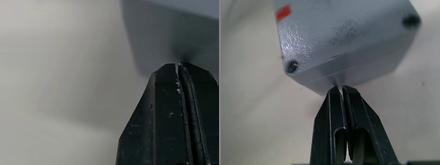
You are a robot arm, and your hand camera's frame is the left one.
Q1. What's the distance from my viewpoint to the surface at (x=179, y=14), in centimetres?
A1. around 7.1 centimeters

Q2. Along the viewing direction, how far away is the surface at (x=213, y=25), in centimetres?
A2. around 7.0 centimeters

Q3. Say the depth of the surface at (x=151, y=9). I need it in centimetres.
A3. around 7.4 centimeters

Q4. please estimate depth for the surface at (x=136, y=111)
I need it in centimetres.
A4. around 7.1 centimeters

